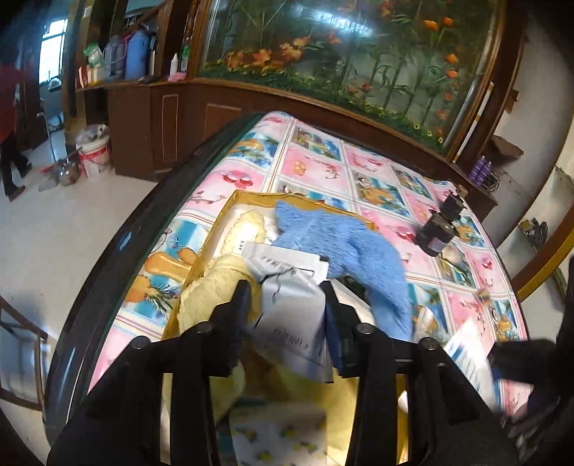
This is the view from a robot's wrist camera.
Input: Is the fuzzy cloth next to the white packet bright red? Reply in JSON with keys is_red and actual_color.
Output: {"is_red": false, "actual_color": "blue"}
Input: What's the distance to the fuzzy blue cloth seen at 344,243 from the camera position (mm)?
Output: 167
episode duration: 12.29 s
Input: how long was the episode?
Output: 12.29 s
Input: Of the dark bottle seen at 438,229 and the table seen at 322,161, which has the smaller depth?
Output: dark bottle
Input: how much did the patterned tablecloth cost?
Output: Can't tell the tablecloth's price from a photo.
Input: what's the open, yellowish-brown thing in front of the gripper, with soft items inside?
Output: an open box
